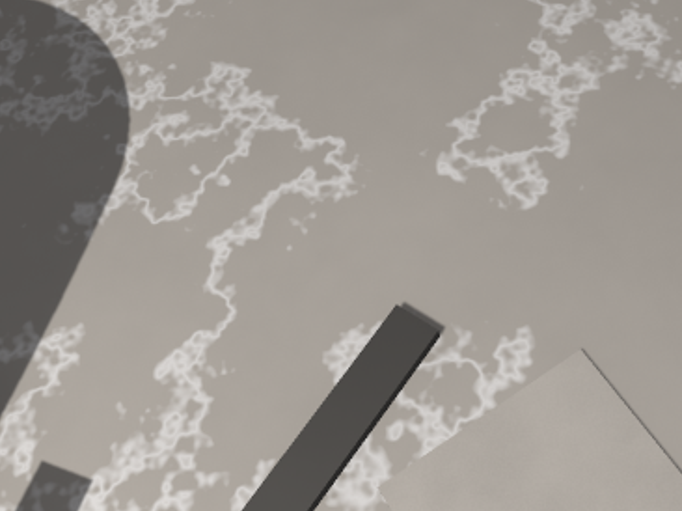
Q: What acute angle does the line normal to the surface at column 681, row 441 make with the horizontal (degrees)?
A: Around 90 deg
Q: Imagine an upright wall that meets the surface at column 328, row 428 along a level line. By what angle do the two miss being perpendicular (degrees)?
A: Around 0 deg
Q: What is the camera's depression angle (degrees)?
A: Around 61 deg
